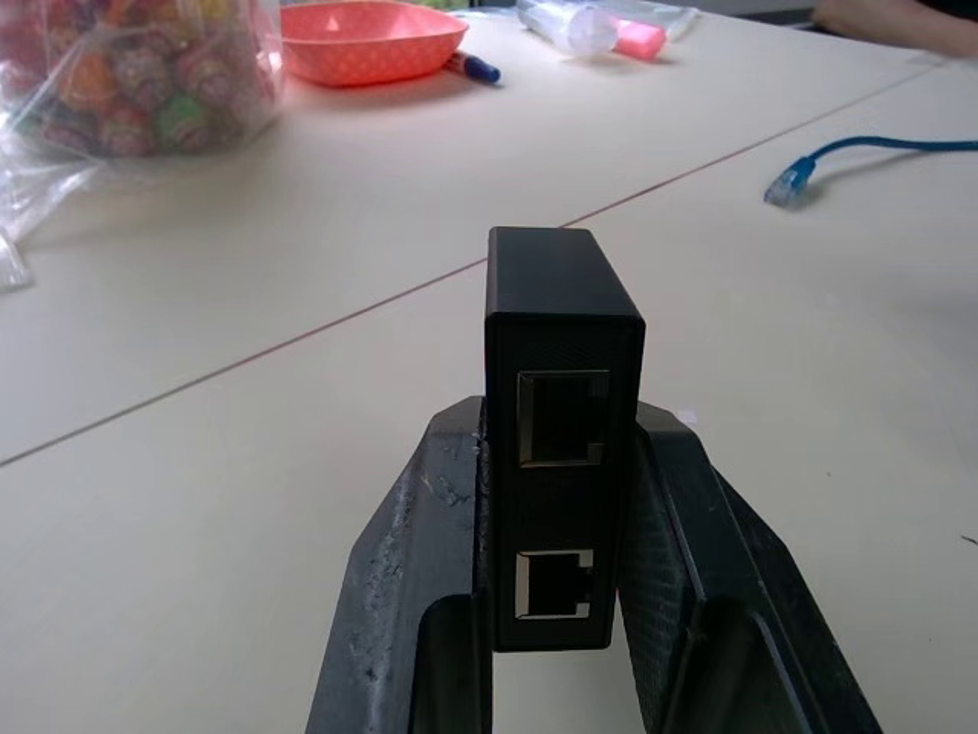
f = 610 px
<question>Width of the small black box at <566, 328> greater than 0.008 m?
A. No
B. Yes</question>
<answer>B. Yes</answer>
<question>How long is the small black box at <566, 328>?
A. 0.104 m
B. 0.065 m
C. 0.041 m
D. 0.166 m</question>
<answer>B. 0.065 m</answer>
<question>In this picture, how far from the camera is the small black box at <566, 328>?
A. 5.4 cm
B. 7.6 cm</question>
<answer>B. 7.6 cm</answer>
